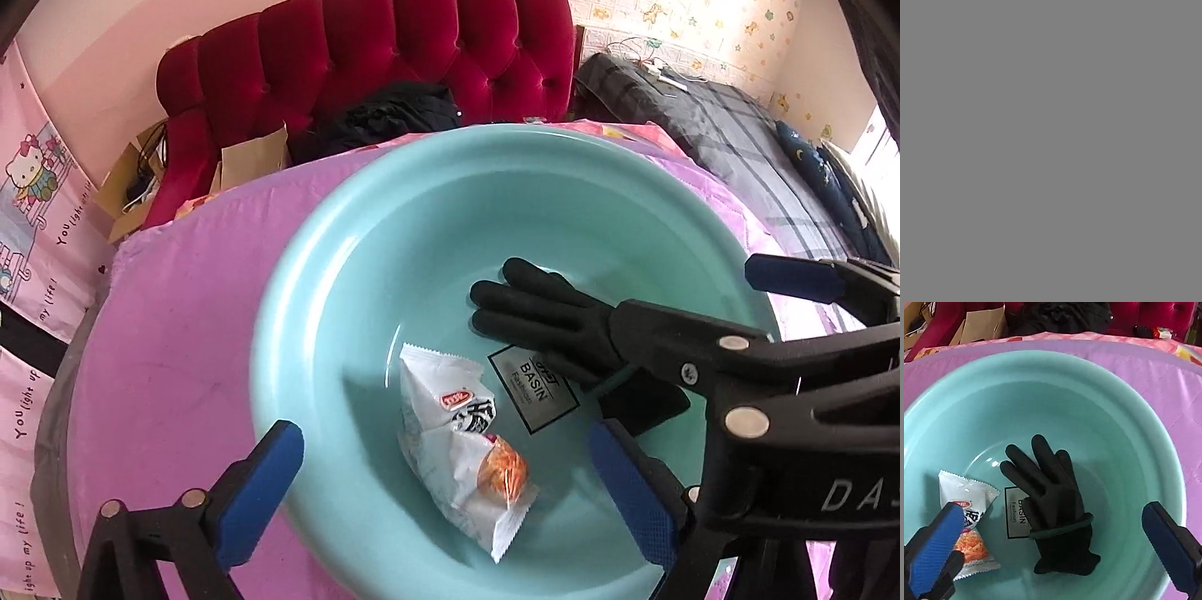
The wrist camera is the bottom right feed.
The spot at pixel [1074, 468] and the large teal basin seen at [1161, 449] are 11 cm apart.
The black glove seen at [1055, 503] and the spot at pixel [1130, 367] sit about 22 cm from each other.
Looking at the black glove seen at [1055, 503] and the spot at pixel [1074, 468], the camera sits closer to the black glove seen at [1055, 503].
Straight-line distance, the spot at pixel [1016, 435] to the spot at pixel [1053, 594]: 18 cm.
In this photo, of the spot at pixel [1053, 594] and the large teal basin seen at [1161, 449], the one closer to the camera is the large teal basin seen at [1161, 449].
